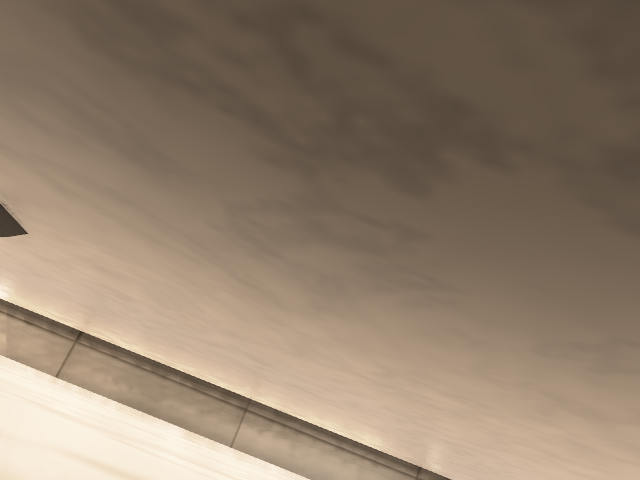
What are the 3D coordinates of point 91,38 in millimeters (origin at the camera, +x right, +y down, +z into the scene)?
(-86, -76, 203)

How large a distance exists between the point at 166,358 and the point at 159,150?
100.2cm

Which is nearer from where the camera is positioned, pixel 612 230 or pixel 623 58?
pixel 623 58

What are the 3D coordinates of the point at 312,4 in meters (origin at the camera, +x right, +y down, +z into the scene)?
(-0.002, -0.066, 0.151)

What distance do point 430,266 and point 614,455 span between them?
0.360 m

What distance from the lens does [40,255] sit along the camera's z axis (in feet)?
2.079

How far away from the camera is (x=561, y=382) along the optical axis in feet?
1.200

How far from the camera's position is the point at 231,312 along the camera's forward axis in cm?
53.9

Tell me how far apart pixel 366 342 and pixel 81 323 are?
91.0 centimetres

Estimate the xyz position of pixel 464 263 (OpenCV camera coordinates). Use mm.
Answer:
(69, 11, 259)

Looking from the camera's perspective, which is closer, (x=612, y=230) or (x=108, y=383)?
(x=612, y=230)

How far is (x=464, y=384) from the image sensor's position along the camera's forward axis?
0.463 meters

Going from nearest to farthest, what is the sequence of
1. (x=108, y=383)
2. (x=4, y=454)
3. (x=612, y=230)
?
1. (x=4, y=454)
2. (x=612, y=230)
3. (x=108, y=383)

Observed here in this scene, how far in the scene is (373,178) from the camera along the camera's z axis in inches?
8.67

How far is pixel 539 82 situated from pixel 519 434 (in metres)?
0.509

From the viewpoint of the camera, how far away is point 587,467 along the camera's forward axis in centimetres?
59.3

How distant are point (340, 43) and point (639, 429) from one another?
385 millimetres

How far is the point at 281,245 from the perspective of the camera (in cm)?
32.5

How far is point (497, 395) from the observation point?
45.7 cm

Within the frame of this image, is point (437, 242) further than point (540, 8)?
Yes

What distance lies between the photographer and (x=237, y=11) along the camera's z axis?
0.536 ft

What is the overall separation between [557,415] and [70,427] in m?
0.439

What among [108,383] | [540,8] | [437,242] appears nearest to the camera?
[540,8]
